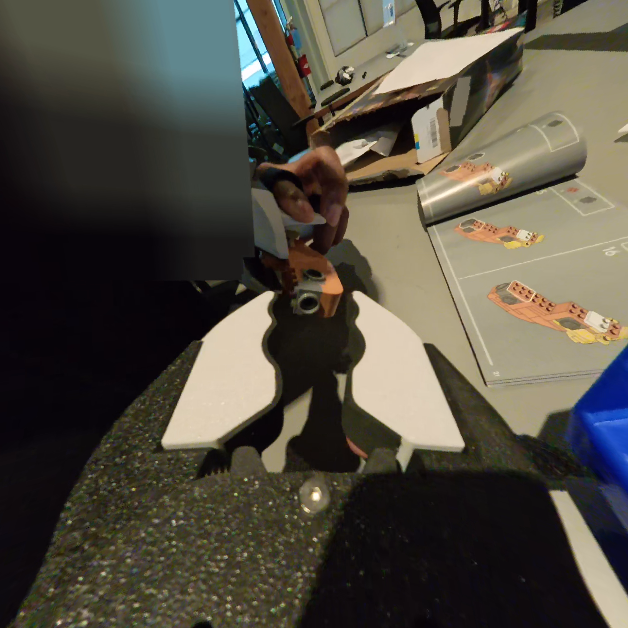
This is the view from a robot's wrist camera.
In camera coordinates, the worktop at (x=391, y=217) has a depth of 13.1 inches.
The camera depth at the surface at (x=618, y=244) is 6.9 inches.
Between the surface at (x=291, y=65) and the surface at (x=414, y=103), the one that lies farther from the camera is the surface at (x=291, y=65).
The surface at (x=12, y=574) appears at a camera distance of 5.3 inches.
